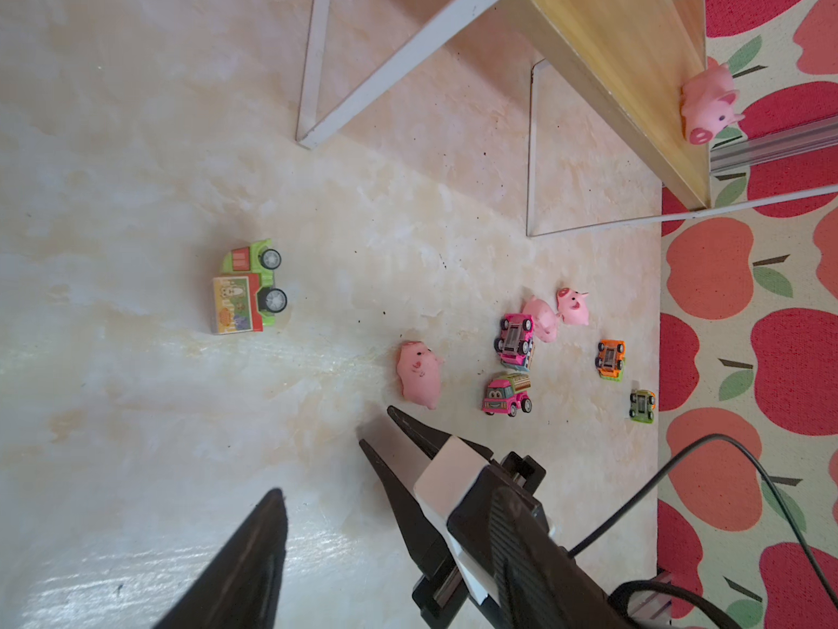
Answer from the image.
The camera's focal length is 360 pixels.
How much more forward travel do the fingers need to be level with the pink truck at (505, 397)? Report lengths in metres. Approximately 0.203 metres.
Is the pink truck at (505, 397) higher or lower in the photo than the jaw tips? Higher.
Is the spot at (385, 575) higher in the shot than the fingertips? Nope.
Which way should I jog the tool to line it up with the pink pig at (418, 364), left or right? Right.
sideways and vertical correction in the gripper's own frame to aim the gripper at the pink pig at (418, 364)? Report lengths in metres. 0.021 metres to the right, 0.086 metres down.
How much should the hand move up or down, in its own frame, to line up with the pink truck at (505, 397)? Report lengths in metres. 0.145 metres down.
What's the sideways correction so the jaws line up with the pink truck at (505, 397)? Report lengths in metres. 0.107 metres to the right.
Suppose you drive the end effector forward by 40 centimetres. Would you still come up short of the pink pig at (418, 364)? Nope.
